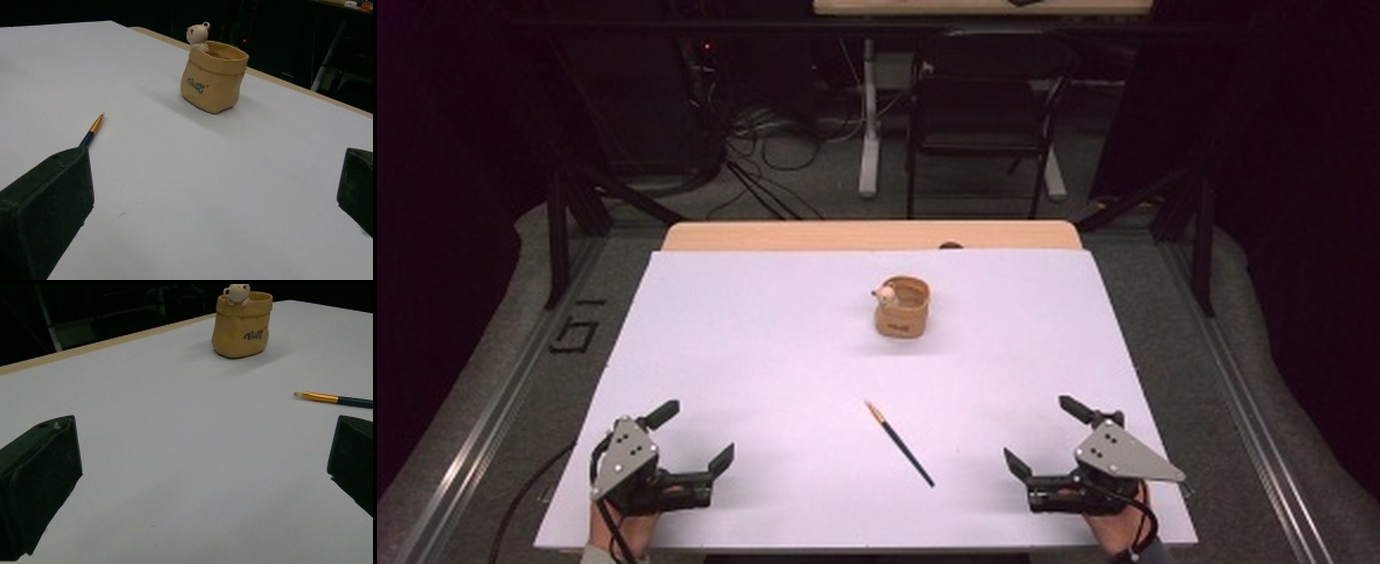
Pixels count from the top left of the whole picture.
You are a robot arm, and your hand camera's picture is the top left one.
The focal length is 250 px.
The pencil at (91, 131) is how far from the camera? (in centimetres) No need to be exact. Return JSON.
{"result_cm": 27}
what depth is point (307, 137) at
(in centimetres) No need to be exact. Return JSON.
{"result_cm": 33}
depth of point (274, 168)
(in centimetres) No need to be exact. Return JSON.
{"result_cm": 27}
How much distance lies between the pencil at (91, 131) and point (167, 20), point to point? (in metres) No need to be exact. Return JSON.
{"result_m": 1.63}
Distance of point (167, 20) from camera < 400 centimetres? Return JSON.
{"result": true}
